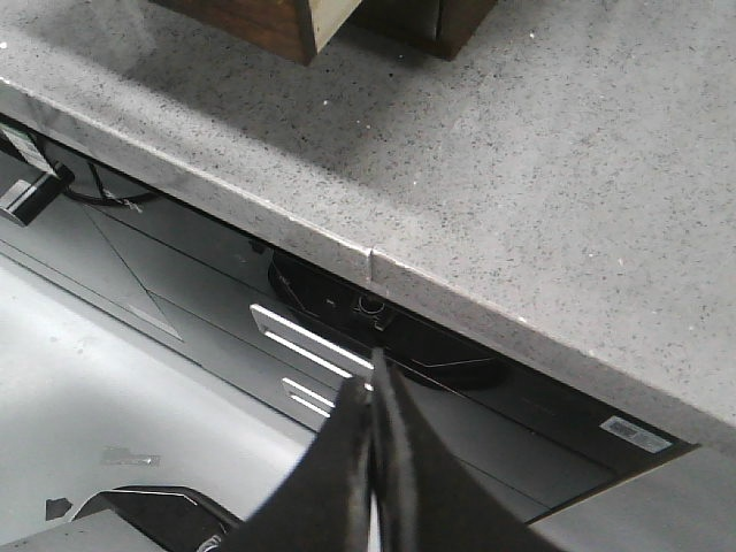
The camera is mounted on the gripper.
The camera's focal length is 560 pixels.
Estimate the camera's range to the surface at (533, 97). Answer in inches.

15.8

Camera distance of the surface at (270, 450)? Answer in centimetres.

113.1

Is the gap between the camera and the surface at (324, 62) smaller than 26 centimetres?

Nope

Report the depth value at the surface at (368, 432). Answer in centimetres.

9.0

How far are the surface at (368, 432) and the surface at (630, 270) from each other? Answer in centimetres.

28.6

